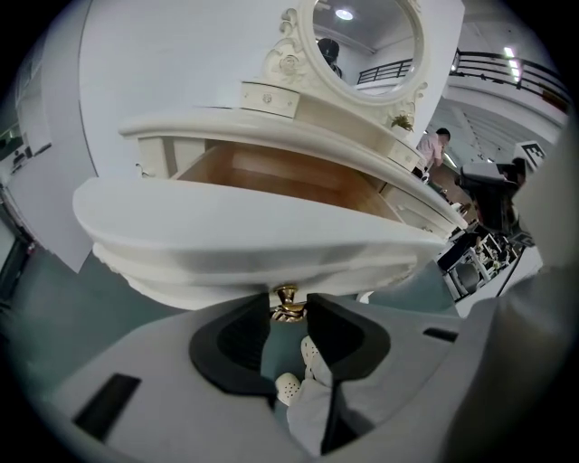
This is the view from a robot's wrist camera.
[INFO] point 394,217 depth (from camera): 6.3 inches.
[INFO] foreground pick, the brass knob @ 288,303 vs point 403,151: The brass knob @ 288,303.
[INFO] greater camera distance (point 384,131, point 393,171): Point 384,131.
